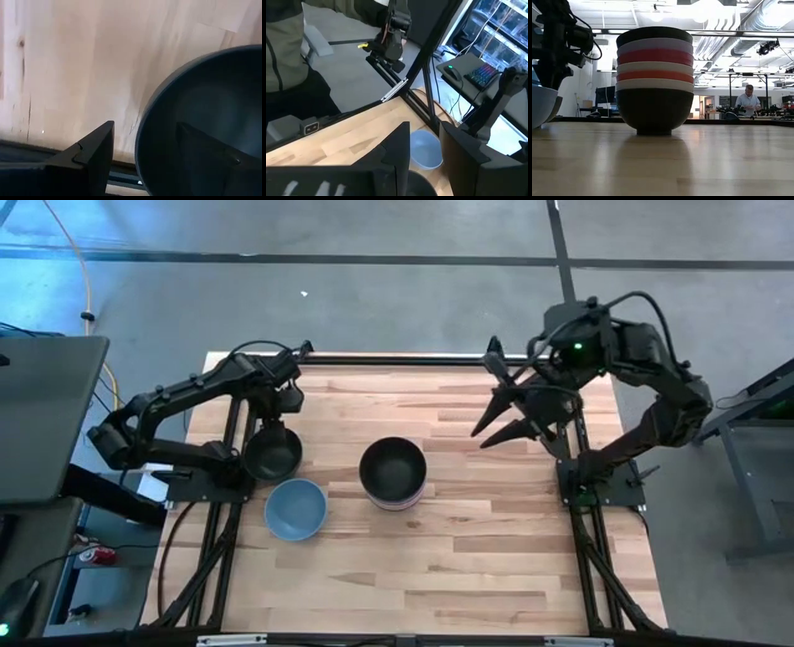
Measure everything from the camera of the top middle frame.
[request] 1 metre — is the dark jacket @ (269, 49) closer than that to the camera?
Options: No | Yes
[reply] Yes
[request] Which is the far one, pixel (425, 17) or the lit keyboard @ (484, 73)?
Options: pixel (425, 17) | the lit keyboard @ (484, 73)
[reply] pixel (425, 17)
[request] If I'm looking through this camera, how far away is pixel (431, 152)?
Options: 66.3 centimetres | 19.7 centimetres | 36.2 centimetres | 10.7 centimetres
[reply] 66.3 centimetres
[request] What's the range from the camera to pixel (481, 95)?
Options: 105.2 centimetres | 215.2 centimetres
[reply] 105.2 centimetres
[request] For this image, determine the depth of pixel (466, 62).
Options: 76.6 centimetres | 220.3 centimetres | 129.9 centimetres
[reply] 129.9 centimetres
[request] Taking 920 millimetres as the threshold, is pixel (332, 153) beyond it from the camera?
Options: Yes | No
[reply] No
